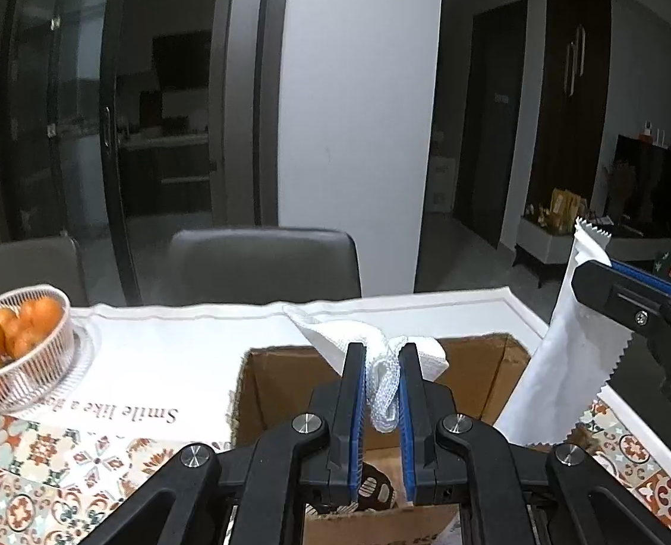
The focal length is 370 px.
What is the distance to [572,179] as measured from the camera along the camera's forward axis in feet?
7.25

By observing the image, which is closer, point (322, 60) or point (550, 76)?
point (322, 60)

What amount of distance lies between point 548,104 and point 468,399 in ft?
7.97

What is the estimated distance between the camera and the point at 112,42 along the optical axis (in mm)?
1050

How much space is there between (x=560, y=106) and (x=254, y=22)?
2.03m

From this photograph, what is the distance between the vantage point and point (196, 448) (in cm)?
7.4

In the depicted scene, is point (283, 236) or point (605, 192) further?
point (605, 192)

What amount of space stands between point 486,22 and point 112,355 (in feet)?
11.43

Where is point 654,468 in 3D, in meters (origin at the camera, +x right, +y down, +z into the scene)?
(0.368, 0.243, 0.262)

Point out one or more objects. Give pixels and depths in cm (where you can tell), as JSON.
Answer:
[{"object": "open brown cardboard box", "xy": [380, 535], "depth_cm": 17.3}, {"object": "white mesh-textured cloth", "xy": [386, 386]}]

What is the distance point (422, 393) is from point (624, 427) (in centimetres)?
45.1

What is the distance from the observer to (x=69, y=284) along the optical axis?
595 mm

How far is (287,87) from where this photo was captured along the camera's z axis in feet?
3.86

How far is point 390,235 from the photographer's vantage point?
147.7cm

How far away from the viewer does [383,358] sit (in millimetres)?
131

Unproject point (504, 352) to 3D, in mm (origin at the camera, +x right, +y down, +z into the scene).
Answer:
(150, 73, 297)

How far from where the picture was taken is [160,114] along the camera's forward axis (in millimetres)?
3005

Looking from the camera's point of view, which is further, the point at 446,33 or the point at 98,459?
the point at 446,33
